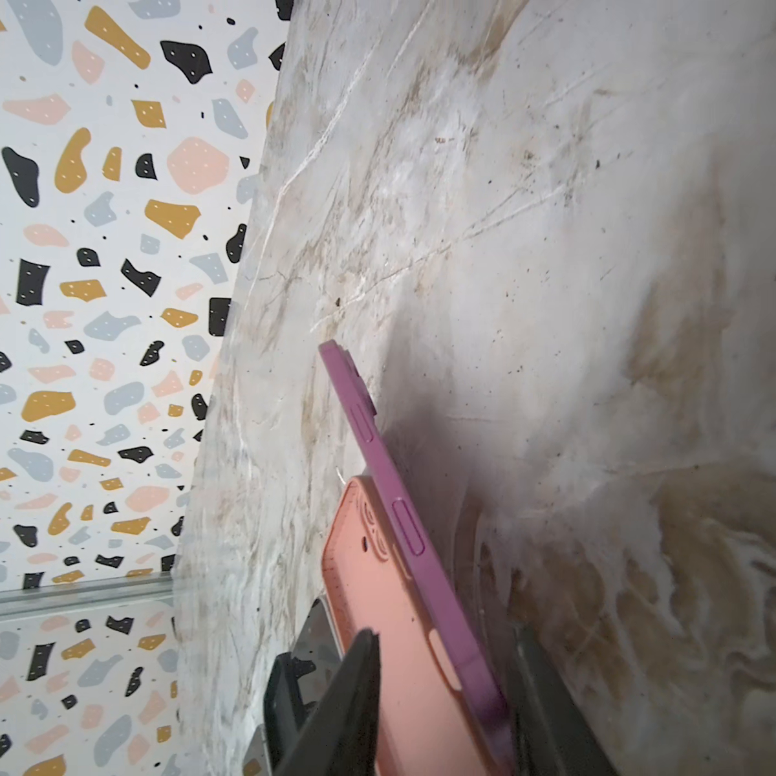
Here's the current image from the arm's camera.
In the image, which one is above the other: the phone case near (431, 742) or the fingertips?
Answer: The fingertips.
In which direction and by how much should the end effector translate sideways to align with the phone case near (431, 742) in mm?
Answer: 3 mm to the left.
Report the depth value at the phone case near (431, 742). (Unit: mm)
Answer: ~174 mm.
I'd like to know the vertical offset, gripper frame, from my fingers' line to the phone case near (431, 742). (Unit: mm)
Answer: 101 mm down.
